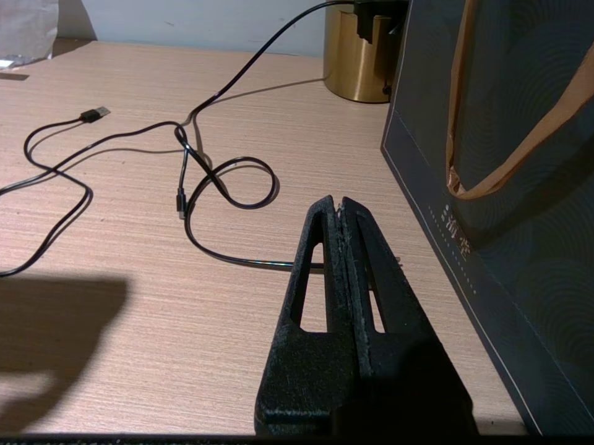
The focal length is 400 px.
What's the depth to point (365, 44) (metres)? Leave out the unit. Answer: 0.428
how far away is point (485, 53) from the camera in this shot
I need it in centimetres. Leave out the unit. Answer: 21.9
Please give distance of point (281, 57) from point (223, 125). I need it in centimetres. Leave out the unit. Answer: 17.2
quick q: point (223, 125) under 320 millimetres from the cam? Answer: no
